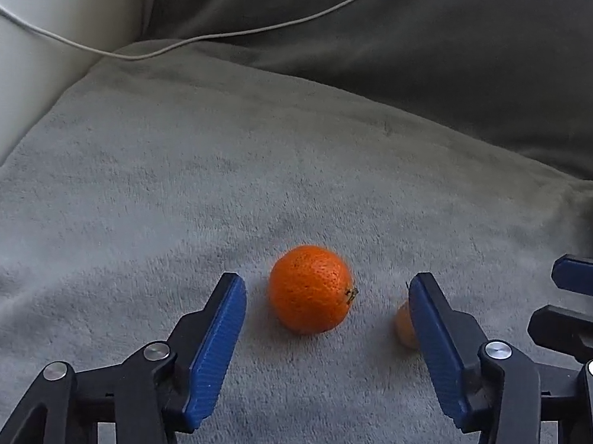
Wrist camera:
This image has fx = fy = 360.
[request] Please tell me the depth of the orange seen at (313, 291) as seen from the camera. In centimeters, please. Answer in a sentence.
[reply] Seen from the camera, the orange seen at (313, 291) lies at a depth of 13.2 centimeters.
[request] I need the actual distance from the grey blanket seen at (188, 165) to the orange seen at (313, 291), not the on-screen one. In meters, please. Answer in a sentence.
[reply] The grey blanket seen at (188, 165) and the orange seen at (313, 291) sit about 0.104 meters from each other.
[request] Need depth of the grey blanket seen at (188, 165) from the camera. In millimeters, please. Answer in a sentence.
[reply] From the viewpoint of this photo, the grey blanket seen at (188, 165) is 189 millimeters away.
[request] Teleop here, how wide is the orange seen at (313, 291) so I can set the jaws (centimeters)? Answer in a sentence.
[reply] The real width of the orange seen at (313, 291) is roughly 3.5 centimeters.
